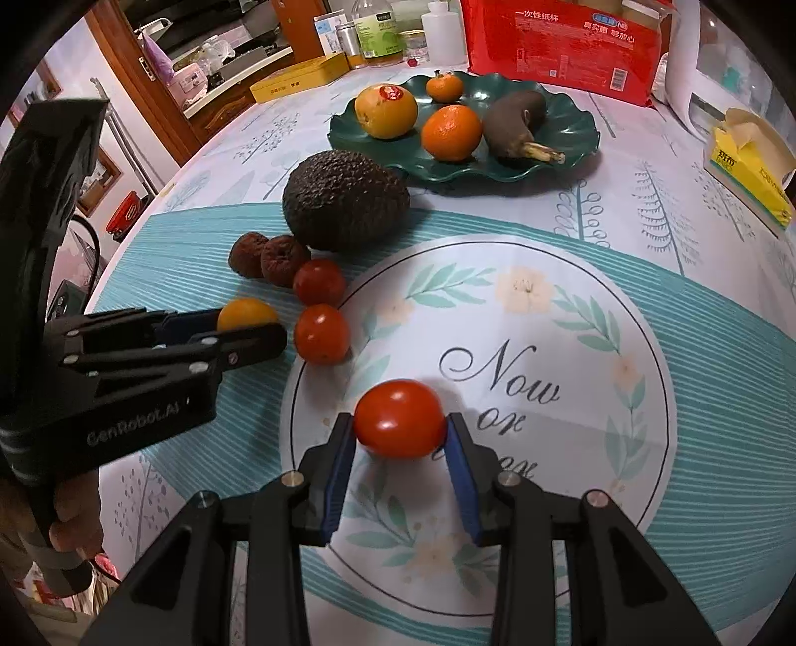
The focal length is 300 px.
Rotate this image 180 degrees: would the red tomato near (399, 420) then appear lower than the hairy brown fruit near (244, 256)?
No
Sliding a ruler held flat across the picture from its top edge downward, which of the red tomato near (399, 420) or the hairy brown fruit near (244, 256) does the ruler reach first?
The hairy brown fruit
Facing the lens head-on, would the dark green plate near (567, 131) be off to your right or left?
Left
If tape were laid horizontally from the left edge of the picture, which would it reach only using more tape, the red tomato near (399, 420) or the hairy brown fruit near (244, 256)?
The red tomato
